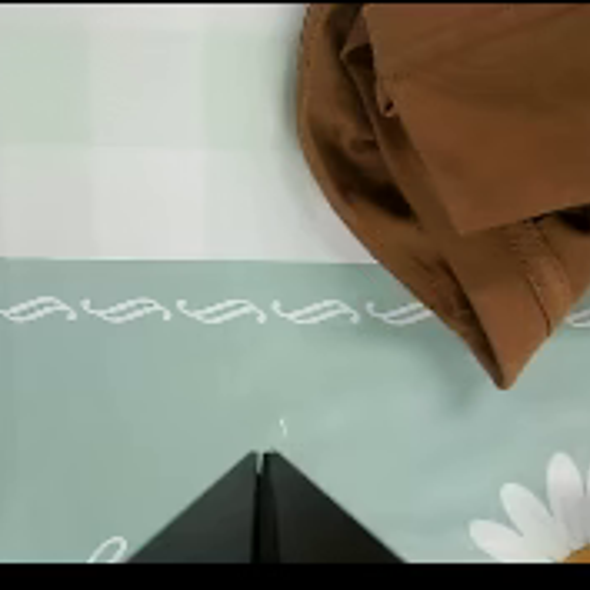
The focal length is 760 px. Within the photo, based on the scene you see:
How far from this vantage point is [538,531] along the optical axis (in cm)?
32.8

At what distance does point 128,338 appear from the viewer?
0.29m

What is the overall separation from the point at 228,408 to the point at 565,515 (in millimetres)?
150

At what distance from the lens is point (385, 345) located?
1.000 ft

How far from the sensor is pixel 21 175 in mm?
278

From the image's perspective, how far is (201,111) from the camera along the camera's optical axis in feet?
0.92

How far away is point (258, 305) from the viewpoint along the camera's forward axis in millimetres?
297

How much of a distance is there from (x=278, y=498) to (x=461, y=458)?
0.17 metres

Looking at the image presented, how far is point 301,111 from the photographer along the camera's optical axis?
0.27m

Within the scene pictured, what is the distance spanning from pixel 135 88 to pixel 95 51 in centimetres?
1.8

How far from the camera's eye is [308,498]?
0.16 m

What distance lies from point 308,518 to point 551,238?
0.17 m

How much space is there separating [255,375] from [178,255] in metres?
0.06

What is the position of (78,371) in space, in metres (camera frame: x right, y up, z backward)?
(-0.085, -0.030, -0.297)

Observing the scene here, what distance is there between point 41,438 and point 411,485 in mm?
153

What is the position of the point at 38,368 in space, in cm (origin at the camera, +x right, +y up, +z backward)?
(-10.1, -2.9, -29.5)

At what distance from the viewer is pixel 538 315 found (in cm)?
27.6

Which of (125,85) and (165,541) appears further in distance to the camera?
(125,85)

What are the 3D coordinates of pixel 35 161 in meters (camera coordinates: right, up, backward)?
(-0.095, 0.049, -0.278)

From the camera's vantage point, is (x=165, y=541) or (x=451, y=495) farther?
(x=451, y=495)
